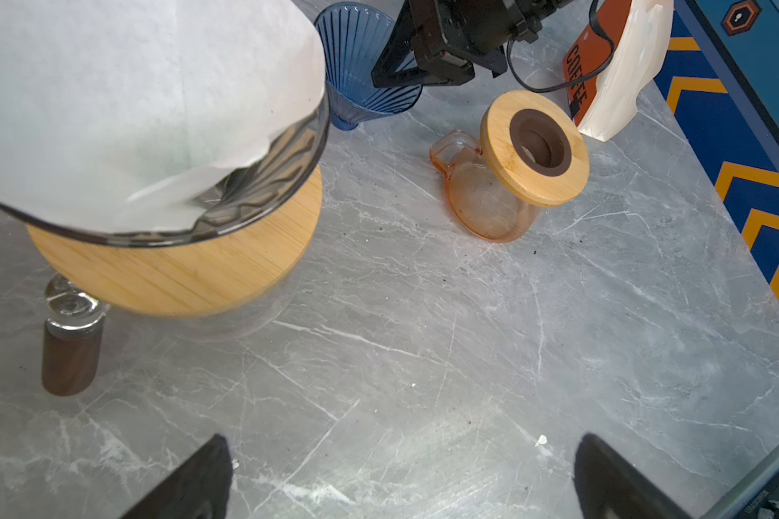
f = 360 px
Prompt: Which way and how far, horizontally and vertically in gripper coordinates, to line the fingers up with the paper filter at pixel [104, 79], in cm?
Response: It's 11 centimetres to the left and 8 centimetres up.

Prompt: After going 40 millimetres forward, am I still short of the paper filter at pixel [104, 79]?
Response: Yes.

